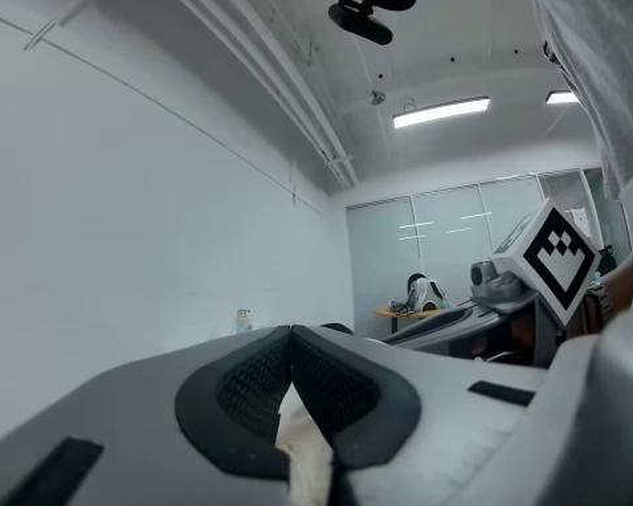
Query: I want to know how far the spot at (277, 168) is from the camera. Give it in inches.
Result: Roughly 79.9 inches
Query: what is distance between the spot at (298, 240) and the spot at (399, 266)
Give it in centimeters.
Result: Roughly 172.5 centimeters
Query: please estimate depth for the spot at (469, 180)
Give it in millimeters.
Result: Roughly 2707 millimeters
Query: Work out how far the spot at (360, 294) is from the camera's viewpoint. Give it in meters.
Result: Roughly 3.255 meters
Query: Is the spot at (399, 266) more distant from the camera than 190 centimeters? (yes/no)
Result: Yes
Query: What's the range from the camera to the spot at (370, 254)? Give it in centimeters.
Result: Roughly 326.8 centimeters
